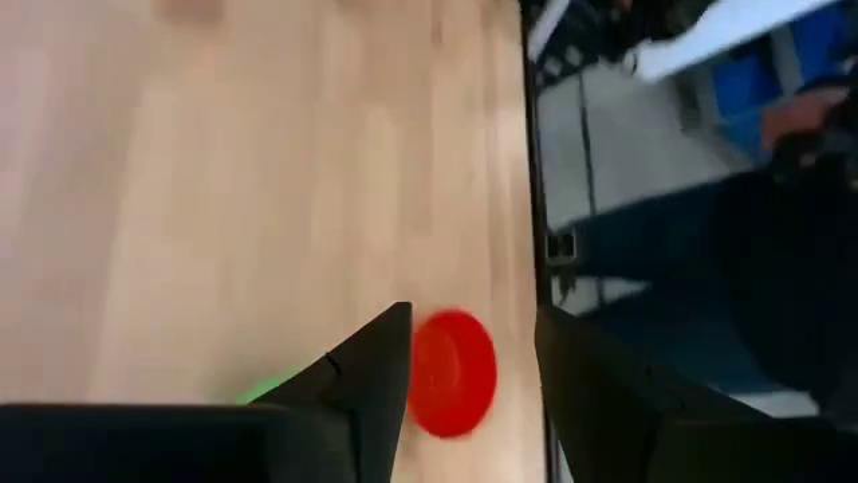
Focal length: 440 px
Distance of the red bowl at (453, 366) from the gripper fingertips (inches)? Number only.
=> 14.6
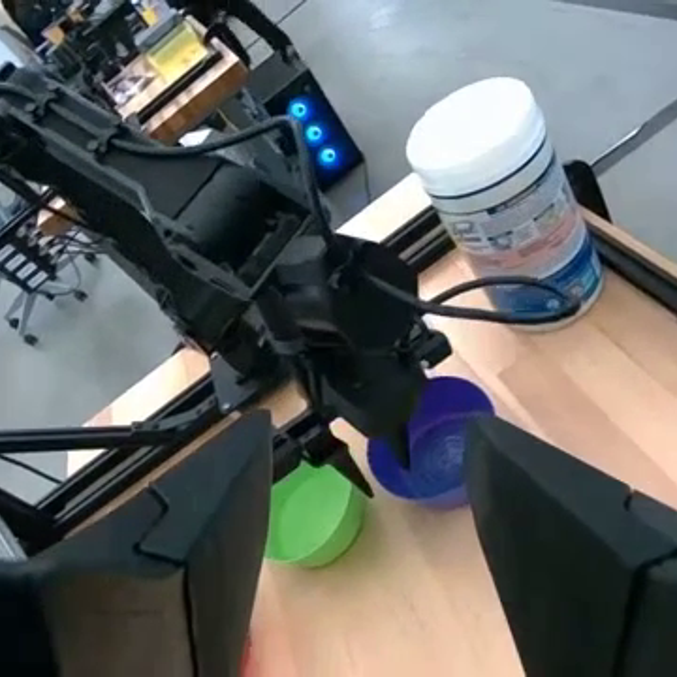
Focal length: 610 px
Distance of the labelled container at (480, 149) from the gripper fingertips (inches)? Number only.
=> 15.4
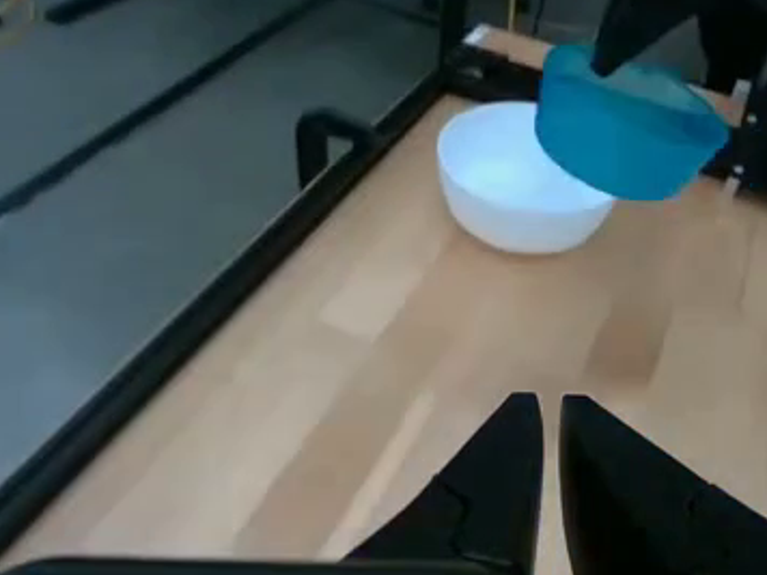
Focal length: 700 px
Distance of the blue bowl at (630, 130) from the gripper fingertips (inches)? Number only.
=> 12.6
